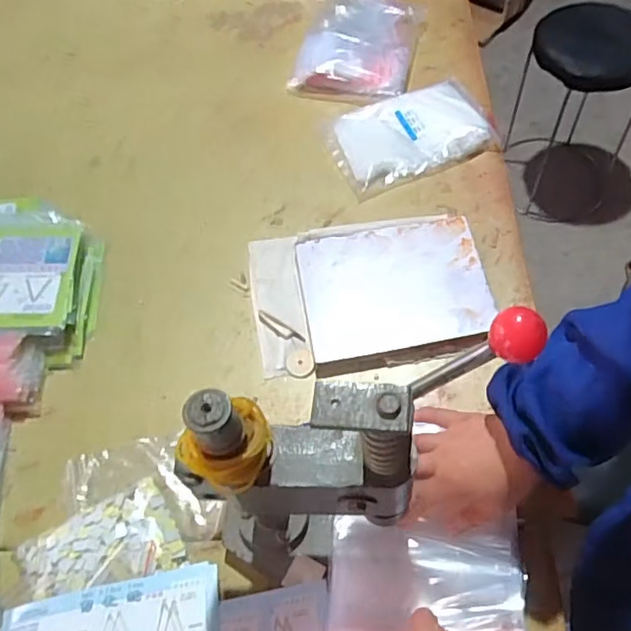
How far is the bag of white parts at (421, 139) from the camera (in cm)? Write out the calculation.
Opposite edges: (336, 162), (479, 109)
Actual span ~ 22.7 cm
Apparent span = sqrt((479 - 336)**2 + (162 - 109)**2) = 153 px
Focal length ~ 580 px
Distance = focal length * actual span / apparent span = 580 * 22.7 / 153 = 86.1 cm
